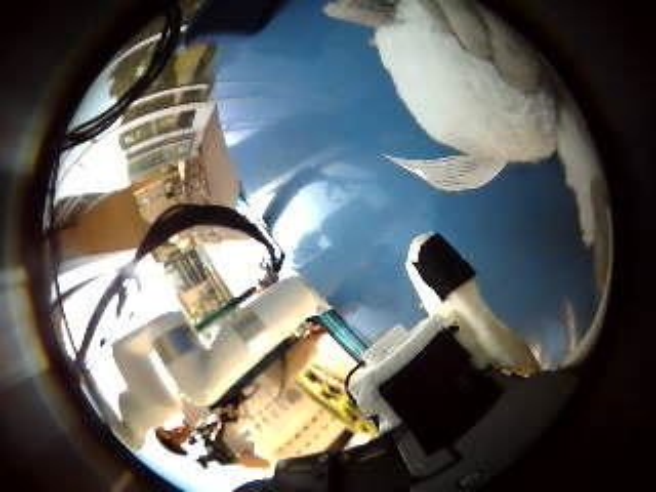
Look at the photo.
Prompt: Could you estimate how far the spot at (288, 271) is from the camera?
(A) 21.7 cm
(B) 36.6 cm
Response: (B) 36.6 cm

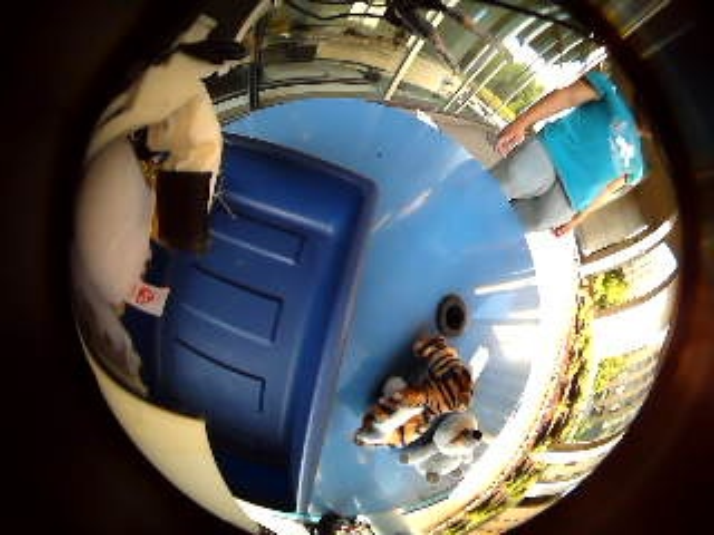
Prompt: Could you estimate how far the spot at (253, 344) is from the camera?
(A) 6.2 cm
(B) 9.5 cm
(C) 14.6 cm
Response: (C) 14.6 cm

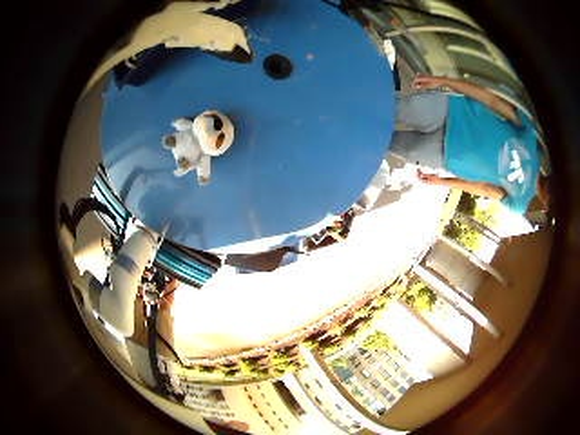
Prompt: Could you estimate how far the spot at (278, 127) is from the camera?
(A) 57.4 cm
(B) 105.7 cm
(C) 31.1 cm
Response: (C) 31.1 cm

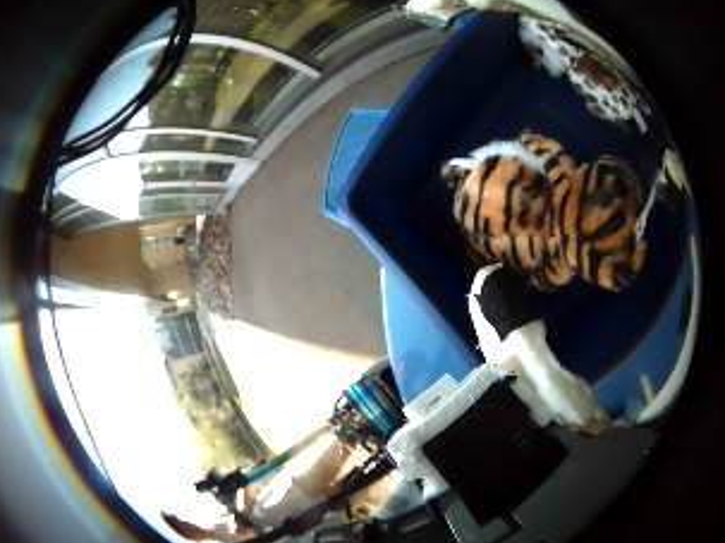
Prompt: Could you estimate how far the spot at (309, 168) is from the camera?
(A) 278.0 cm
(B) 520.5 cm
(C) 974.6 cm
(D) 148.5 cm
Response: (D) 148.5 cm

